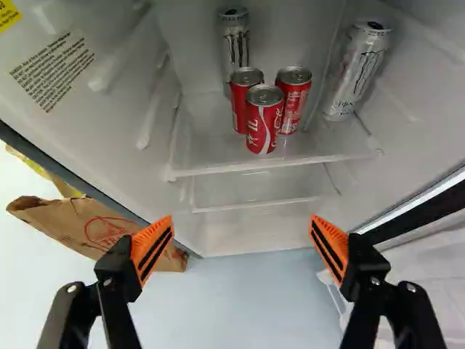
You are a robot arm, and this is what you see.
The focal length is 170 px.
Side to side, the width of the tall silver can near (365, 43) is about 63 mm.
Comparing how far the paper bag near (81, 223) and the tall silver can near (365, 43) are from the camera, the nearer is the tall silver can.
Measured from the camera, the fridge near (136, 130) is 236 mm away.
